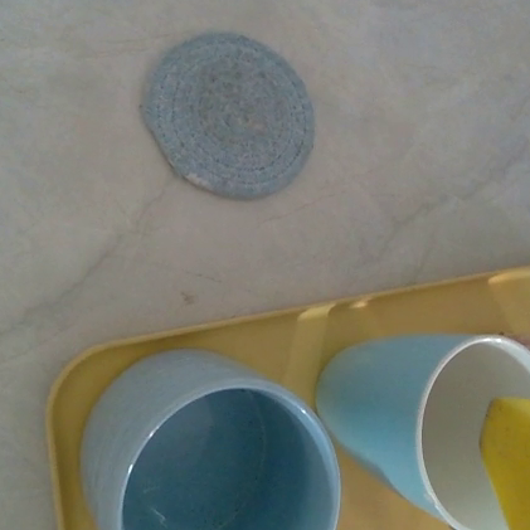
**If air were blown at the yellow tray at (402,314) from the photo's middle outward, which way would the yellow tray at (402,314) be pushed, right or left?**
Right.

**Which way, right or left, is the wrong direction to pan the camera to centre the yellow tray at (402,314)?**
Left.

